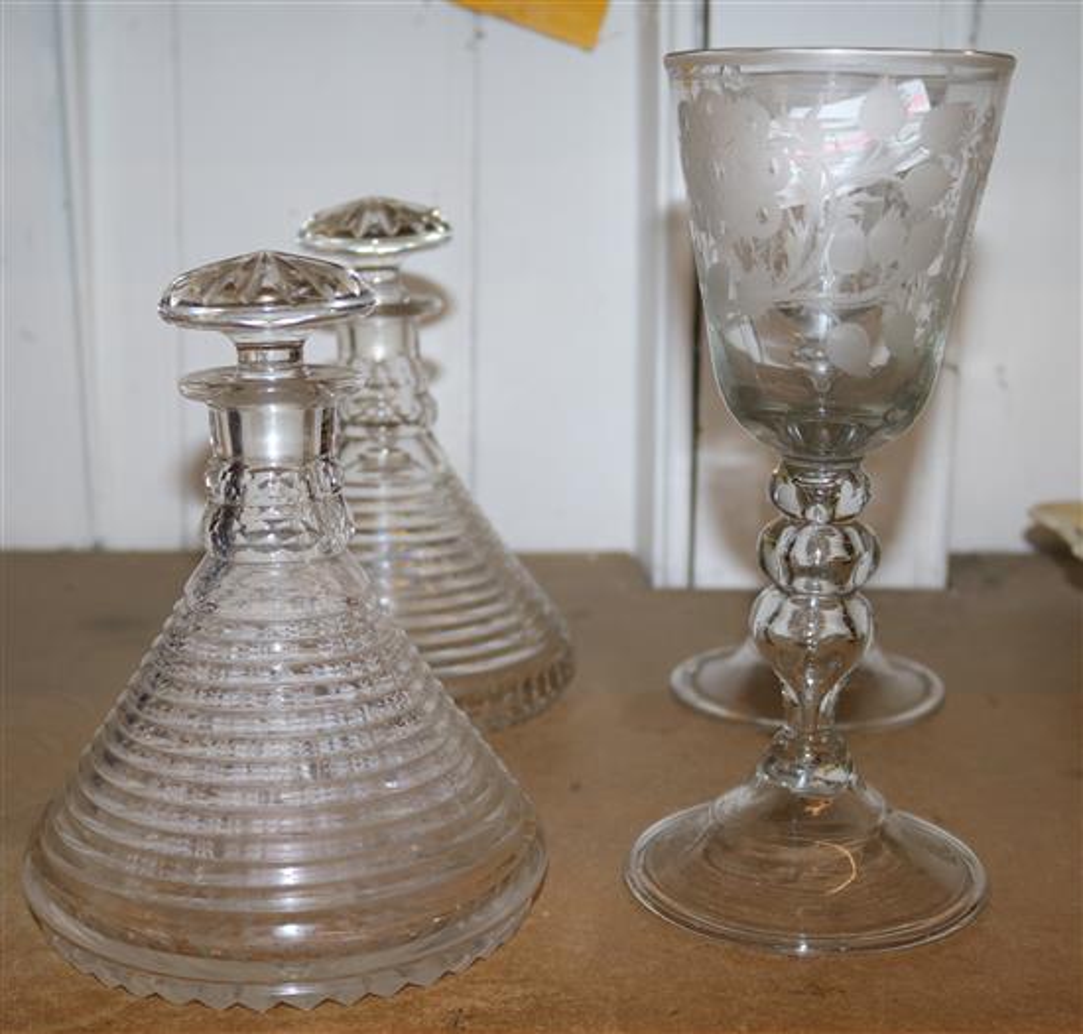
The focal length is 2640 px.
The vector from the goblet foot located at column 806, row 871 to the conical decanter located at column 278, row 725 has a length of 169 mm.
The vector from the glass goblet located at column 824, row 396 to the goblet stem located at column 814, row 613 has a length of 72 mm.
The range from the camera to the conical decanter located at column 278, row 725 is 718 mm.
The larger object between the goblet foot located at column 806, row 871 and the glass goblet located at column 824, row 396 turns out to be the glass goblet.
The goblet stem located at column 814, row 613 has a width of 33 mm.
